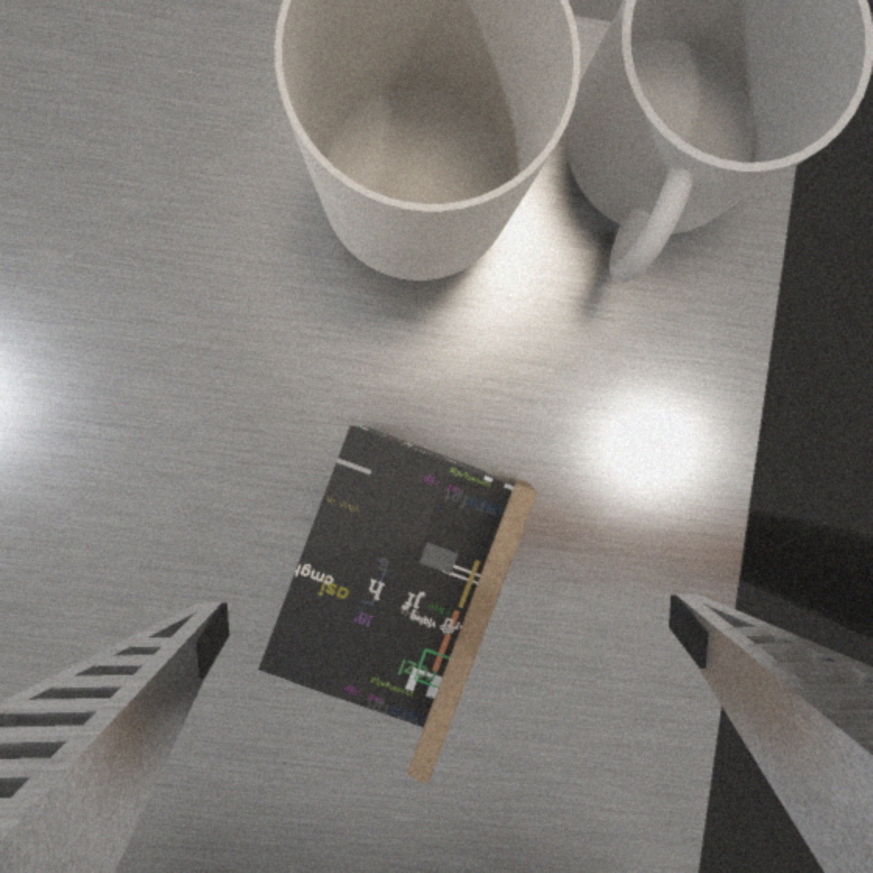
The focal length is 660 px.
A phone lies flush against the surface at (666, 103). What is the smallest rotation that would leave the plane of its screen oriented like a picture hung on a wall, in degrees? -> 90°
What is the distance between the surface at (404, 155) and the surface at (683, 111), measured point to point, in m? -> 0.129 metres
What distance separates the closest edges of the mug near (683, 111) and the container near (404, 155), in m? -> 0.024 metres
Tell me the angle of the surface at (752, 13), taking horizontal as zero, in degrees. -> 90°
